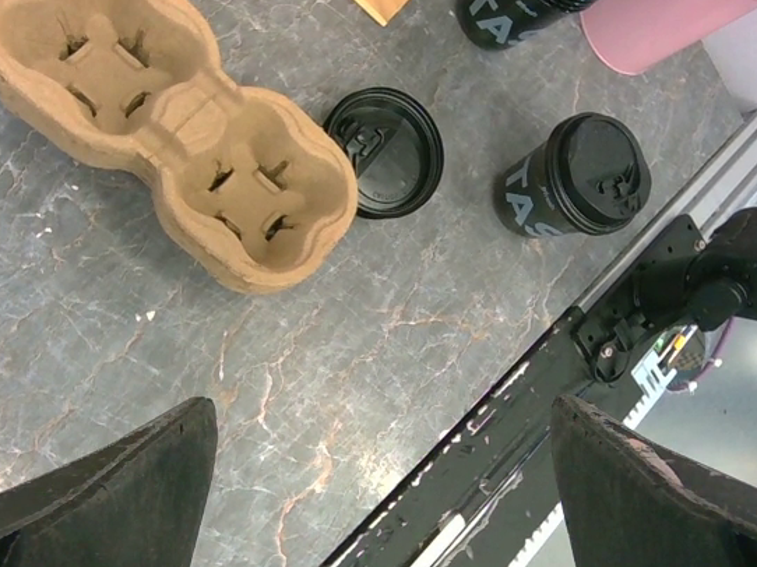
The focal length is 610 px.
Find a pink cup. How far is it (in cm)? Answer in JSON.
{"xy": [638, 24], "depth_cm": 53.9}
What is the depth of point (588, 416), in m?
0.12
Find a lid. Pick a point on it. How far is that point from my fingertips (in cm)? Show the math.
Where the fingertips would meet: pixel (380, 405), depth ~ 14.9 cm
Lid: pixel (380, 126), depth ~ 44.1 cm
Ahead = object depth - fingertip depth = 44.1 - 14.9 = 29.2 cm
Right of the fingertips ~ -0.4 cm
Down from the fingertips ~ -16.7 cm
Total distance = sqrt(ahead**2 + right**2 + down**2) = sqrt(29.2**2 + (-0.4)**2 + (-16.7)**2) = 33.6 cm
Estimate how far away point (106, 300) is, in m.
0.38
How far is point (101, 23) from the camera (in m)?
0.35
